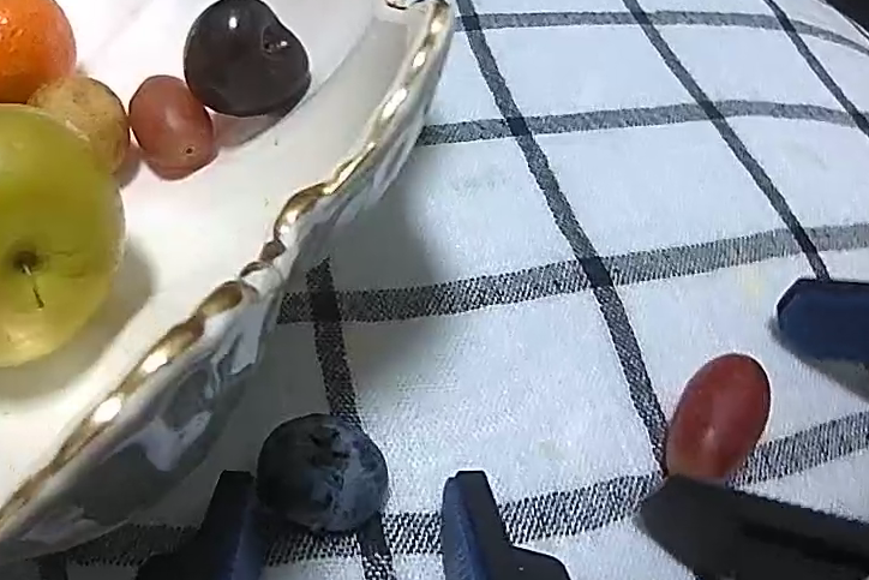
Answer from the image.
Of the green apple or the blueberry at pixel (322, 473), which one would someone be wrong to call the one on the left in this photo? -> the blueberry
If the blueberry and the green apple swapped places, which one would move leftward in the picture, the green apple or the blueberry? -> the blueberry
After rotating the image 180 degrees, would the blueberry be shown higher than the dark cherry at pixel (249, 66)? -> yes
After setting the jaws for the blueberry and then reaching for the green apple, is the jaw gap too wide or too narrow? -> too narrow
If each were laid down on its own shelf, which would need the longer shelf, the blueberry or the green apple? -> the green apple
